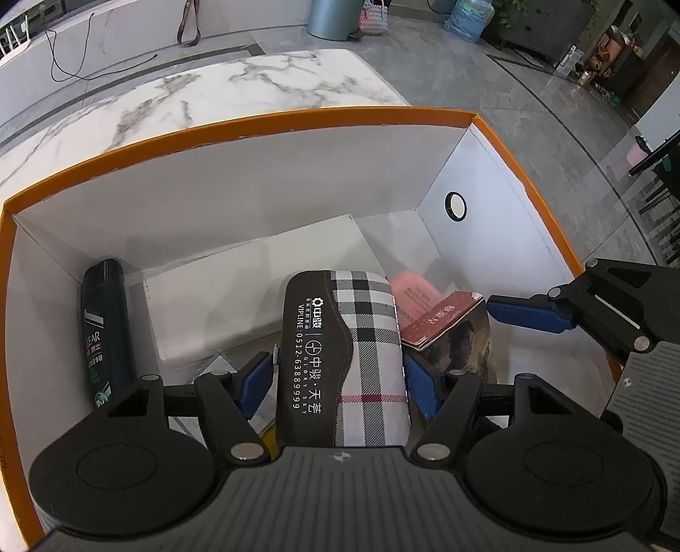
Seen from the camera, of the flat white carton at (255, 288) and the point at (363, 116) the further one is the flat white carton at (255, 288).
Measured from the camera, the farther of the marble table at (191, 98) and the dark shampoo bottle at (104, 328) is the marble table.
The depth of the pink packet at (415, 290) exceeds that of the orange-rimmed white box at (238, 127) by 5.9 cm.
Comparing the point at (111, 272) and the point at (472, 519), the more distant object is the point at (111, 272).
